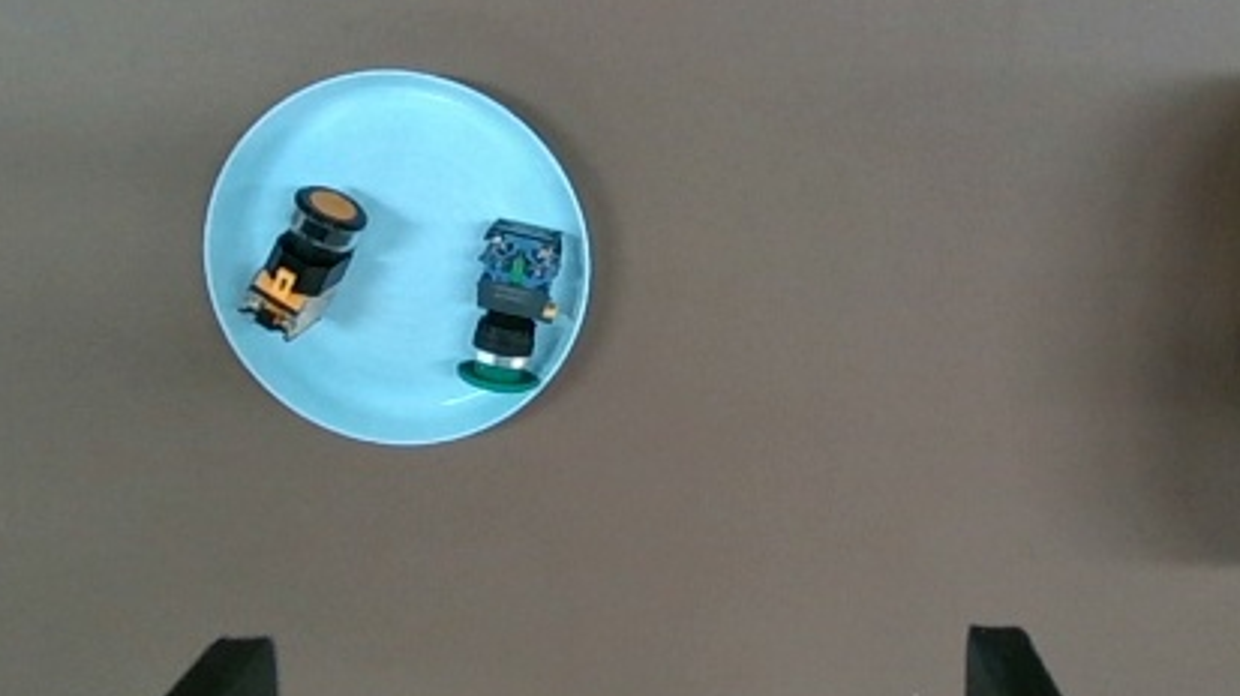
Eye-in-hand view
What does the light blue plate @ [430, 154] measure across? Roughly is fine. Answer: 19 cm
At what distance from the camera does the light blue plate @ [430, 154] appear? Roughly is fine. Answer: 56 cm
